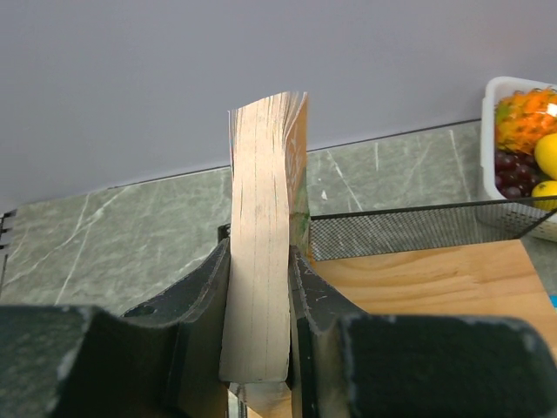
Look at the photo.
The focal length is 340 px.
distance from camera to the book (cm)? about 13.1 centimeters
For alignment with the book, what lateral step should the arm take (cm)? 0.3 centimeters right
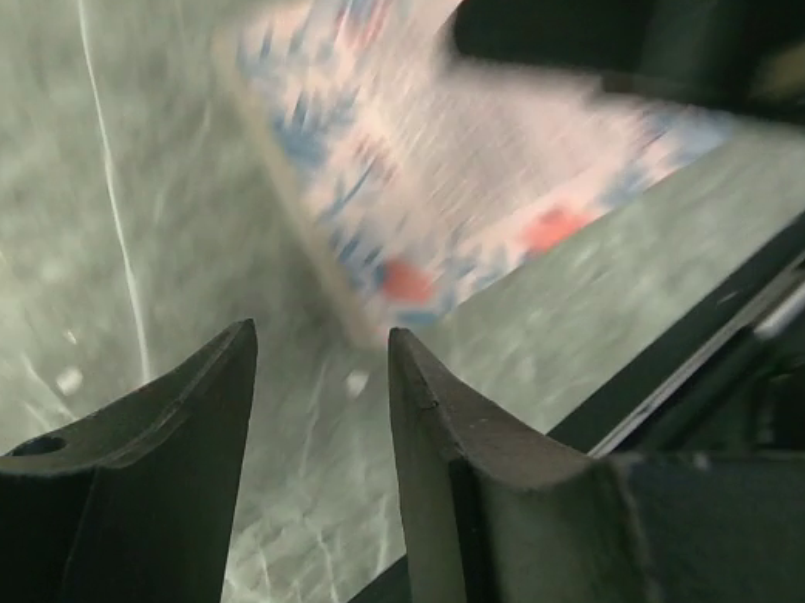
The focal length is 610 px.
distance from camera to the pale pink patterned book at (x=427, y=172) (cm)? about 23.1 centimeters
For alignment with the pale pink patterned book at (x=427, y=172), what lateral step should the arm take (cm)? 3.6 centimeters right
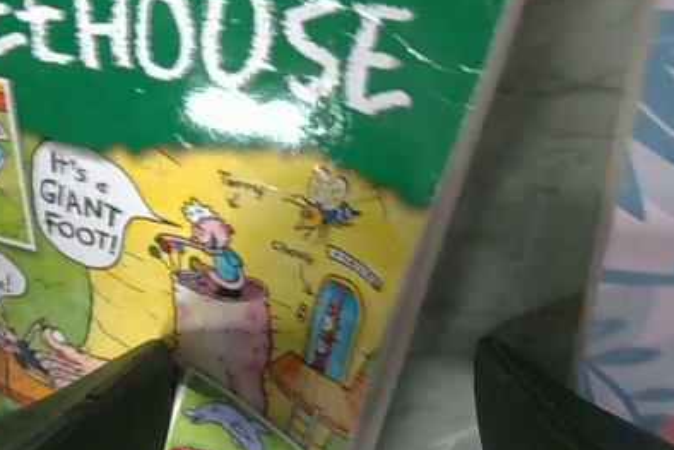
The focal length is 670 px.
distance from camera to the book at (x=178, y=103) (cm)? about 11.7 centimeters
For alignment with the book at (x=178, y=103), what lateral step should the arm take (cm)? 2.4 centimeters left
